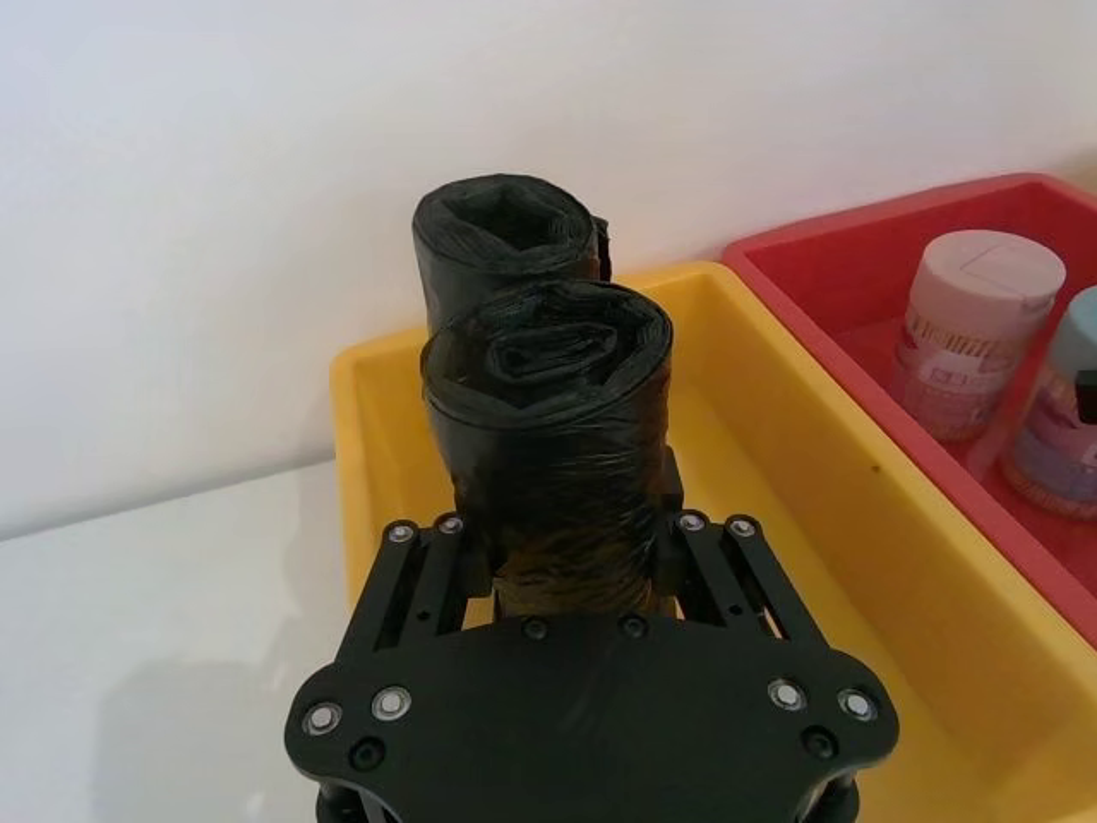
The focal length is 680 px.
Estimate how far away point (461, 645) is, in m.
0.112
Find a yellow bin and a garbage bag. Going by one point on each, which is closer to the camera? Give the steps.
Yellow bin: pixel (369, 431), depth: about 27.2 cm
Garbage bag: pixel (544, 431), depth: about 12.7 cm
Depths: 12.7 < 27.2
Closer: garbage bag
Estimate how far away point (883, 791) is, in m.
0.210
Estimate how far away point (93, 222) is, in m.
0.237
